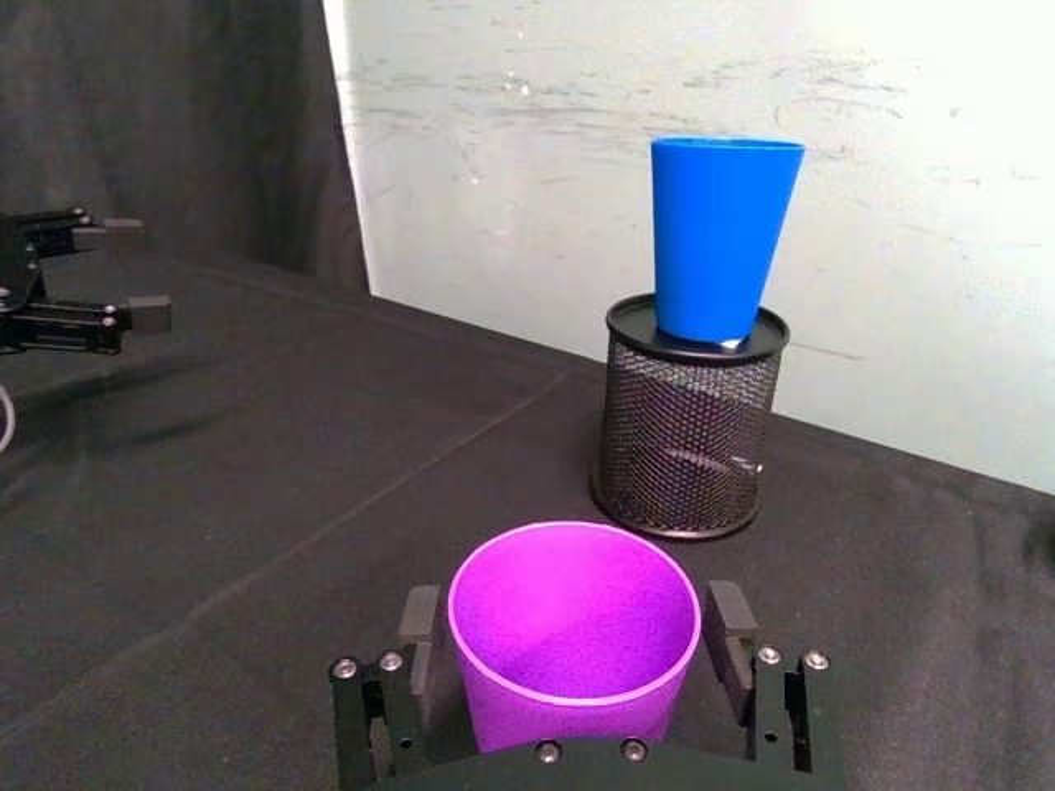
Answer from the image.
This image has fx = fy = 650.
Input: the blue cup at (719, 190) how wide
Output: 5.0 centimetres or so.
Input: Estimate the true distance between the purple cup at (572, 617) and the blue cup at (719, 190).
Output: Around 17.4 centimetres.
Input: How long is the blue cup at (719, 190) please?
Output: I make the blue cup at (719, 190) about 8.5 centimetres.
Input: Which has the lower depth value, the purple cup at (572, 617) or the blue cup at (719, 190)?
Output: It looks like the purple cup is nearer.
